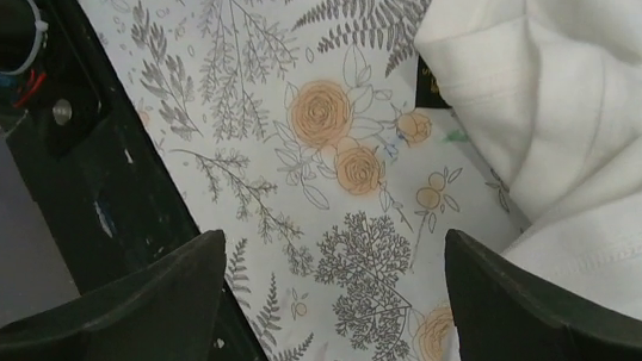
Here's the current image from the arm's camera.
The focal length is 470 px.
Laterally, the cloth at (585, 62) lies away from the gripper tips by 9.7 centimetres right.
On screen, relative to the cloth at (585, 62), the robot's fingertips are lower.
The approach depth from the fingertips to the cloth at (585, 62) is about 7.1 centimetres.
